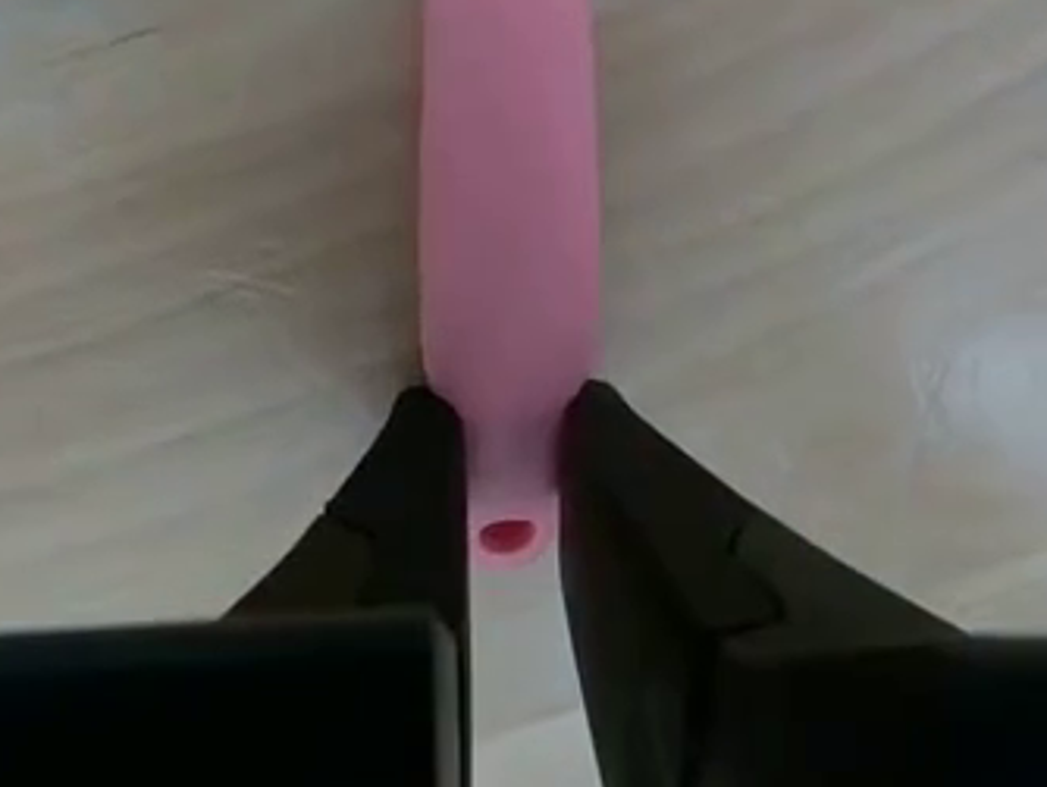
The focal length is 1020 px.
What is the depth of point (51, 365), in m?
0.105
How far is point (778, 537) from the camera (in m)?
0.070
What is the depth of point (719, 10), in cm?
10.1
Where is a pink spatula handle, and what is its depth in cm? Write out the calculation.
Position in the image: (506, 79)
Endpoints: (421, 119), (597, 119)
Apparent size = 597 - 421 = 176 px
Physical size: about 1.6 cm
Distance from the camera = focal length * physical size / apparent size = 1020 * 1.6 / 176 = 9.3 cm
